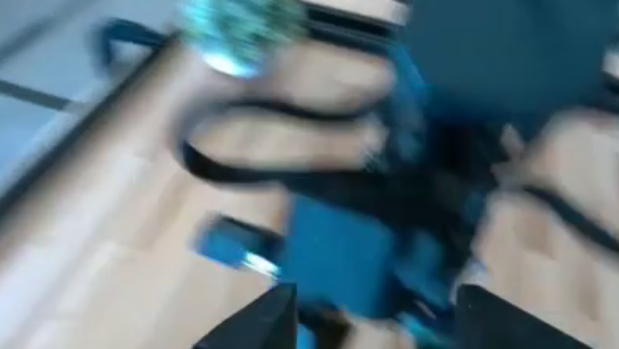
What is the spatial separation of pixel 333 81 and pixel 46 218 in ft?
1.346

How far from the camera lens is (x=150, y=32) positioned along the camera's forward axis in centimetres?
72.6

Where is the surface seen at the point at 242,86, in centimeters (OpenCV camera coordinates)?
(-9.0, -11.9, 71.8)

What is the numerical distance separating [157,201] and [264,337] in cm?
50.6

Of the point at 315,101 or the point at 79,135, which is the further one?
the point at 315,101

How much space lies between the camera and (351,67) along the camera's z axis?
77.5 cm

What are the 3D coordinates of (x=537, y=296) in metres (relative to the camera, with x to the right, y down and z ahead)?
(0.233, 0.123, 0.499)

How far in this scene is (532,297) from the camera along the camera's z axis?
1.630ft

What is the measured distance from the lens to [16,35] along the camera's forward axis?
2.502m

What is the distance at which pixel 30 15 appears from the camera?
2.635 meters

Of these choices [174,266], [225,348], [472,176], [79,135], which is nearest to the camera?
[225,348]

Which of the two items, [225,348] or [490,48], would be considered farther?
[490,48]

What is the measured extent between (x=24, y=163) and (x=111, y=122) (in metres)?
0.112

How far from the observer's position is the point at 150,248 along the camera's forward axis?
1.687ft

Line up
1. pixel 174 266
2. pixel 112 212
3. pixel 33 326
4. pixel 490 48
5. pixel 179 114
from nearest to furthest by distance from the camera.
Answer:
1. pixel 490 48
2. pixel 33 326
3. pixel 174 266
4. pixel 112 212
5. pixel 179 114

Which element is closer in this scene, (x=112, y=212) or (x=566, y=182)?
(x=112, y=212)

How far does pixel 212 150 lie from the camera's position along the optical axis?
622mm

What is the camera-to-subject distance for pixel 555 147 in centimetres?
67.3

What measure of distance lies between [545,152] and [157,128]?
49.9cm

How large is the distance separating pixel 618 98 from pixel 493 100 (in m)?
0.694

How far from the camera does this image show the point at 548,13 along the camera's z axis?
16.2 cm

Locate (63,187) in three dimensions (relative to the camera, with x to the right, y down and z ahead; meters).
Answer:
(-0.263, 0.015, 0.564)

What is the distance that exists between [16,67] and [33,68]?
0.074 m
